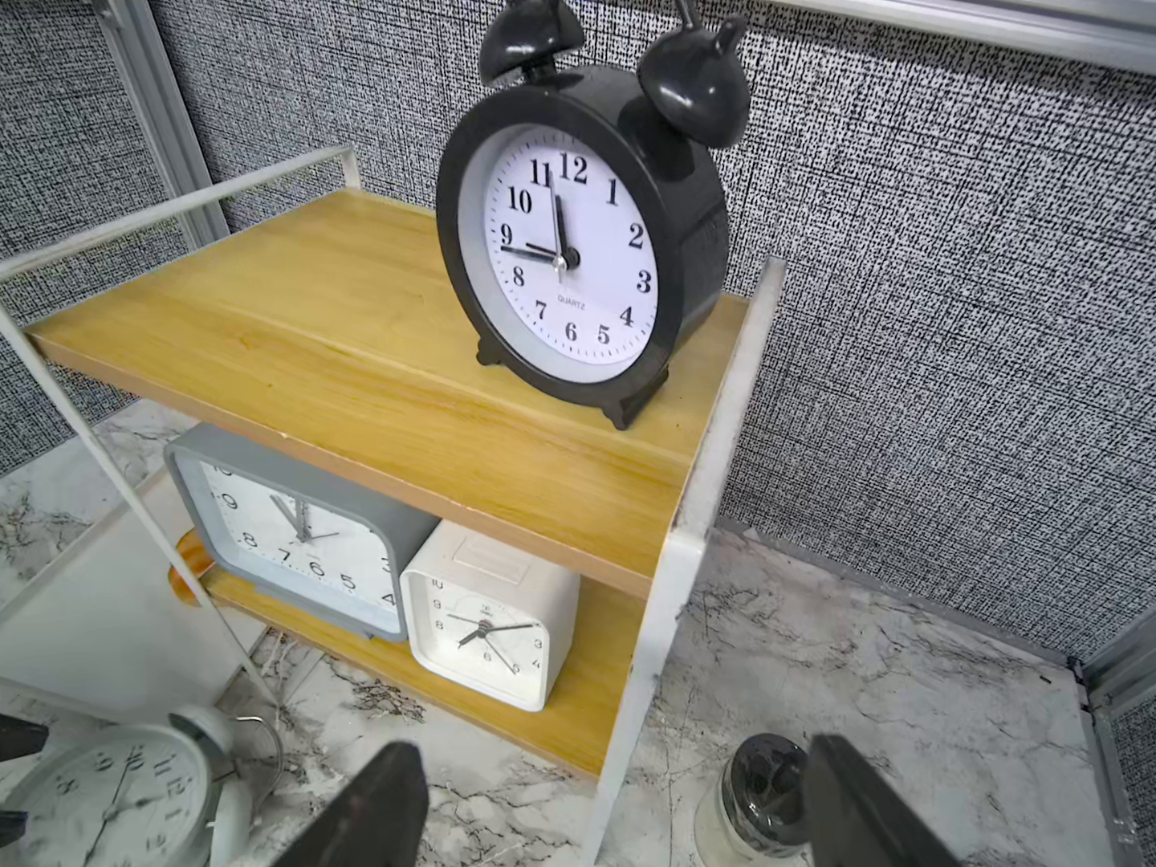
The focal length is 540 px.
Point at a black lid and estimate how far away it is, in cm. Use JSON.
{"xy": [759, 780], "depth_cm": 34.7}
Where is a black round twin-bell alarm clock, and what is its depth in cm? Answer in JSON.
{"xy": [583, 222], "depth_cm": 18.0}
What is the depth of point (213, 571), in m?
0.350
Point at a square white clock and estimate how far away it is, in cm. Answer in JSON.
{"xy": [492, 604], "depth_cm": 28.1}
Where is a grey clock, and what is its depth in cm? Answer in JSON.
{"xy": [305, 533], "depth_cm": 30.7}
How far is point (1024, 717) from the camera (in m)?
0.521
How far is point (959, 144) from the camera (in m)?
0.395
